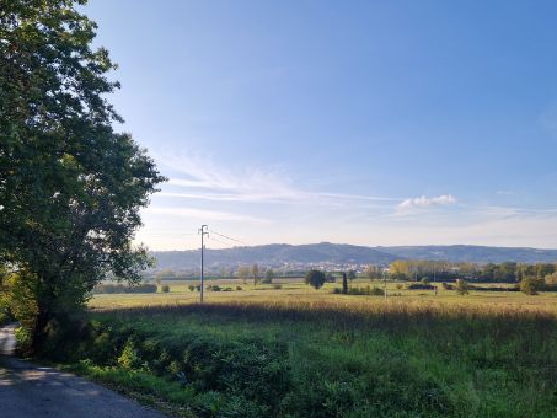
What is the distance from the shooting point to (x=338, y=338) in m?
17.9

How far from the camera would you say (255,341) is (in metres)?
16.1

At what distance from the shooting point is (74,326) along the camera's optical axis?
30973 millimetres

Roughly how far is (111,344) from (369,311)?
46.9 feet

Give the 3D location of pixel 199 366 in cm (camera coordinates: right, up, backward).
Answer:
(-269, -538, -1506)

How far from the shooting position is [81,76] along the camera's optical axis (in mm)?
19042

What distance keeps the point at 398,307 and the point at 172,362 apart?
1494cm

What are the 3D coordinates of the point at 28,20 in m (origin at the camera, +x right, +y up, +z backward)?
(-7.96, 6.01, -14.09)

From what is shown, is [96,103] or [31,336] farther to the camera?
[31,336]

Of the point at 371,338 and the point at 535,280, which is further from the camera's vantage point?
the point at 535,280

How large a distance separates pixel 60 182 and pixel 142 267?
17299mm

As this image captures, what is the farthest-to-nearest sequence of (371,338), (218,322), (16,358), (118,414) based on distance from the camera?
(16,358) > (218,322) > (371,338) > (118,414)

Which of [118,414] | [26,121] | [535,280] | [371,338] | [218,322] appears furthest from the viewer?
[535,280]

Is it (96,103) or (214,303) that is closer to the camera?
(96,103)

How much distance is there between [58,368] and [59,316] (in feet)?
35.8

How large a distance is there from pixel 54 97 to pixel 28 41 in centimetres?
403

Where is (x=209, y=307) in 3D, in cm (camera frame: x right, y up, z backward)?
(-530, -759, -3397)

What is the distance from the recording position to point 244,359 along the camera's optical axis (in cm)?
1389

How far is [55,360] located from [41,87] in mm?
20722

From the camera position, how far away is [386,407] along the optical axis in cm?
942

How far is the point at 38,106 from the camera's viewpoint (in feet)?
52.4

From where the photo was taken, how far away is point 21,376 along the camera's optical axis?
2013cm

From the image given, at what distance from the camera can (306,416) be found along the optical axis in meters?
10.1
